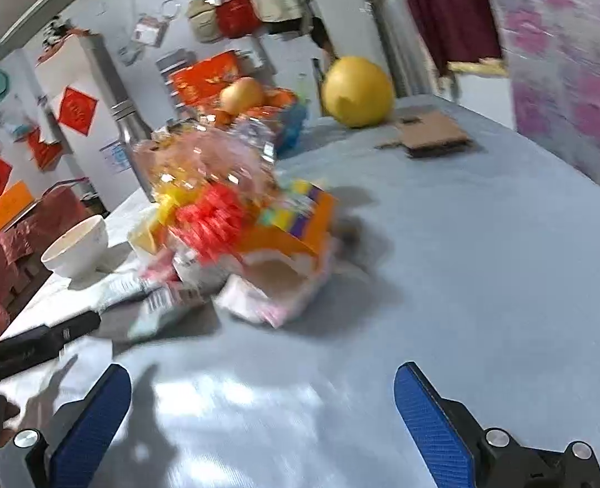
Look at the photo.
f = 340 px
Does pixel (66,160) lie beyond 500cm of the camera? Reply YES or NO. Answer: NO
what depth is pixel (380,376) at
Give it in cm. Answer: 16.7cm
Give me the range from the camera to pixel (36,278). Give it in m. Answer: 1.428m
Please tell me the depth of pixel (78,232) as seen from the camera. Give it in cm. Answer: 47.0cm
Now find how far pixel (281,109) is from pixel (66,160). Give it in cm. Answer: 288.9cm
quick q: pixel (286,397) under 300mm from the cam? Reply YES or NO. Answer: YES
